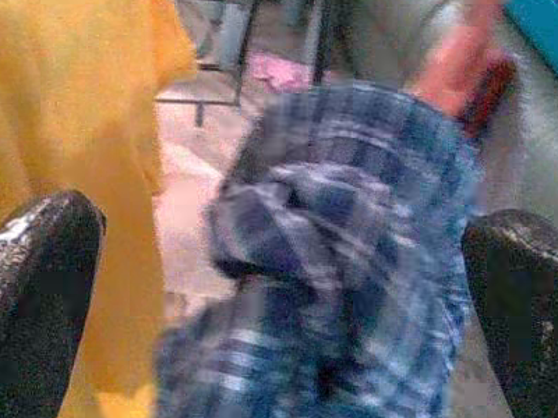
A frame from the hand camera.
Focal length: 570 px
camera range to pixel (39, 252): 7.2 centimetres
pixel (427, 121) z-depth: 25.5 centimetres
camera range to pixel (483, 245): 10.0 centimetres
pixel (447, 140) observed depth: 25.8 centimetres
